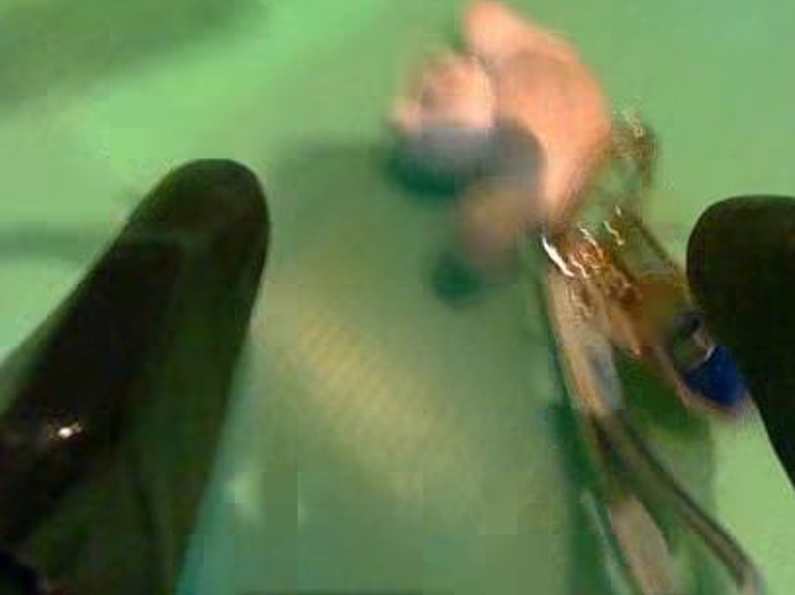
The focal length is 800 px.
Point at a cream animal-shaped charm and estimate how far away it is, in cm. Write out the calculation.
Pixel: (504, 112)
Opposite edges: (416, 76), (570, 194)
Apparent size = sqrt((570 - 416)^2 + (194 - 76)^2) = 194 px
Actual size ≈ 3.6 cm
Distance from the camera = focal length * actual size / apparent size = 800 * 3.6 / 194 = 14.8 cm
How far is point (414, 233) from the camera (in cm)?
13.9
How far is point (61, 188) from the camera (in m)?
0.14
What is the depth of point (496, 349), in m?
0.13
